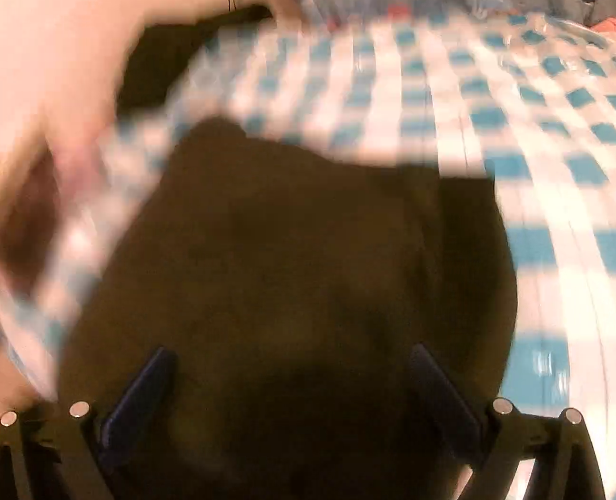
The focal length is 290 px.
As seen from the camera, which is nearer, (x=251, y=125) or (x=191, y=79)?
(x=251, y=125)

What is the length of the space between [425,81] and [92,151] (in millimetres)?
667

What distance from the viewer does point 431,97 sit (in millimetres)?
419

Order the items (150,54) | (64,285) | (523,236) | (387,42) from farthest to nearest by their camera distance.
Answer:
(150,54) → (387,42) → (64,285) → (523,236)

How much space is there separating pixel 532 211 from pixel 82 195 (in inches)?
27.73

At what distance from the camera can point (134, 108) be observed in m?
0.677

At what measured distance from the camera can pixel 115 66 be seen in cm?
68.4

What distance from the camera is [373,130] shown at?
40.4 cm

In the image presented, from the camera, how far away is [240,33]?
25.37 inches

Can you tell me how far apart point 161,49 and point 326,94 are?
582 millimetres

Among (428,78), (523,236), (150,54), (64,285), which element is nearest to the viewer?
(523,236)

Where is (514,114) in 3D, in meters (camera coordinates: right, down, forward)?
(0.301, -0.199, 0.313)

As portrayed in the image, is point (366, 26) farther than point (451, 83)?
Yes

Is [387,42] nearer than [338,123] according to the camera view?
No

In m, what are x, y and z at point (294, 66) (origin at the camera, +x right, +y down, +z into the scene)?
(-0.027, -0.449, 0.614)

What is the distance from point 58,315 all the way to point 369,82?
711mm

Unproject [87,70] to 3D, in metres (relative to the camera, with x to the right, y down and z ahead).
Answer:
(-0.684, -0.593, 0.602)

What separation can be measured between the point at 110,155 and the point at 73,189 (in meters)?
0.133

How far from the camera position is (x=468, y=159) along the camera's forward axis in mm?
299

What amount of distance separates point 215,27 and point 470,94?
29.74 inches

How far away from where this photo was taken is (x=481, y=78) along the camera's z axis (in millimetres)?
385

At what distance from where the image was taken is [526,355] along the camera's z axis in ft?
0.494

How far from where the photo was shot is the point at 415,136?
36.4cm
